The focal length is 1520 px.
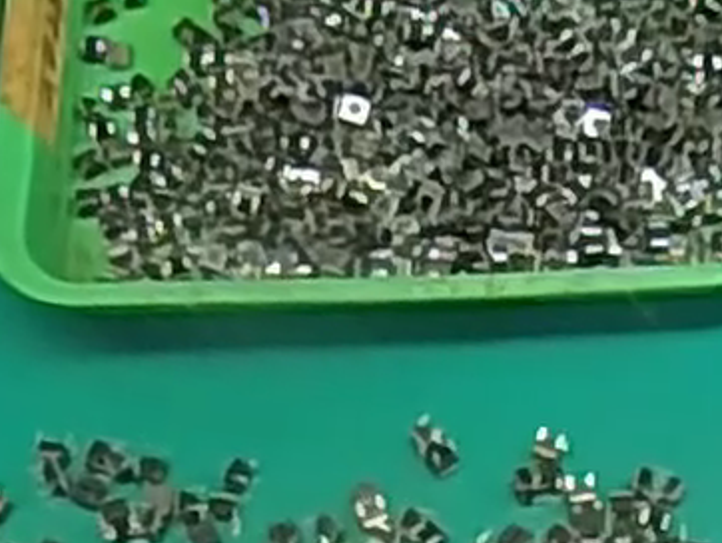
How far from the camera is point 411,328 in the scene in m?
0.341

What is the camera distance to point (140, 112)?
0.387 m

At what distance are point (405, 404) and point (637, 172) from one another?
3.22 inches

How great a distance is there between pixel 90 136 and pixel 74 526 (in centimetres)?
10.4

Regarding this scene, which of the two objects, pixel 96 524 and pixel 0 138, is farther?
pixel 0 138

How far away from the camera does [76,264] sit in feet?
1.218

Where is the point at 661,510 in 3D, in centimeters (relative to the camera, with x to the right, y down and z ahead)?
(6.4, 5.1, 32.0)

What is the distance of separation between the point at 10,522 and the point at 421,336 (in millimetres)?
97

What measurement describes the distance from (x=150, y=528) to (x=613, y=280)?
0.115 m

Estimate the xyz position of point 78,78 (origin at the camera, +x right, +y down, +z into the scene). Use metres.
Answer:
(-0.070, -0.048, 0.393)

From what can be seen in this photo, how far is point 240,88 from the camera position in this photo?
0.384 meters

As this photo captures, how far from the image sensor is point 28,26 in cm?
38.0

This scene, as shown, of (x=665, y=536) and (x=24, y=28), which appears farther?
(x=24, y=28)

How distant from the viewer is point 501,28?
384 millimetres

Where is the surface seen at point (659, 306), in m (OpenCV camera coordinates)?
(0.067, 0.008, 0.339)

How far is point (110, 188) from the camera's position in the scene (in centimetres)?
37.6

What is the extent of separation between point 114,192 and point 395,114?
71 mm

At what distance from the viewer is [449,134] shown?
367 mm

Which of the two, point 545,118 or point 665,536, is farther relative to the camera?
point 545,118

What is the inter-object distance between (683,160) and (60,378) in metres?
0.156

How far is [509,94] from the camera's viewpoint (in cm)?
37.2
